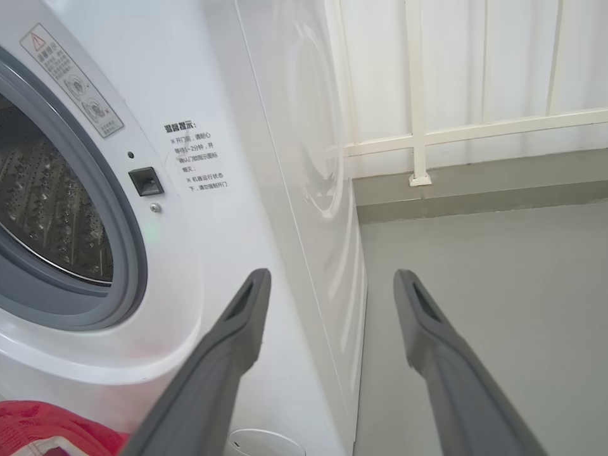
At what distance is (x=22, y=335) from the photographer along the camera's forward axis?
416 mm

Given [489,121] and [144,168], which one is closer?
[144,168]

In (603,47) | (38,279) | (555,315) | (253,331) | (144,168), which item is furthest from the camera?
(603,47)

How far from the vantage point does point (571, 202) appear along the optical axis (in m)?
0.890

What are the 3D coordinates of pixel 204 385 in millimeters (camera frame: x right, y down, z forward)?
(-22, 34, 66)

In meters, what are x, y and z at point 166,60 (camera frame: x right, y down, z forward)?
(-0.078, -0.094, 0.187)

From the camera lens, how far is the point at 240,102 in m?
0.205

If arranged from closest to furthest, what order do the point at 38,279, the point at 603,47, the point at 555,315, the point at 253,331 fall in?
1. the point at 253,331
2. the point at 38,279
3. the point at 555,315
4. the point at 603,47

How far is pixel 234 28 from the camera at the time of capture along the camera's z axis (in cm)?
20.1

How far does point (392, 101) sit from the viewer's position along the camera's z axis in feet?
3.692

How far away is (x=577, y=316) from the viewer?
0.556 m

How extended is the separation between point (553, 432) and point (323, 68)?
62.1 centimetres

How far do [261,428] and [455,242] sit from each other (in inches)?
28.22

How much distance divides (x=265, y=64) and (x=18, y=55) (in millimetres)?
169

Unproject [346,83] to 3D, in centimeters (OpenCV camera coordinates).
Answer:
(14.3, -49.5, 111.0)

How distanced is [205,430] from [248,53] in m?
0.224

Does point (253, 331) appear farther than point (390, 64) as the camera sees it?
No

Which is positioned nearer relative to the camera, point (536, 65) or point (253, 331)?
point (253, 331)

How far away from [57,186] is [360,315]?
623 millimetres

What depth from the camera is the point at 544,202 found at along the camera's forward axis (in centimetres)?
91.2

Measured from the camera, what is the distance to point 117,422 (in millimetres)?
440

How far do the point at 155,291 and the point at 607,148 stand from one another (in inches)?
55.89

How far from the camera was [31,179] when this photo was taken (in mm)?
558
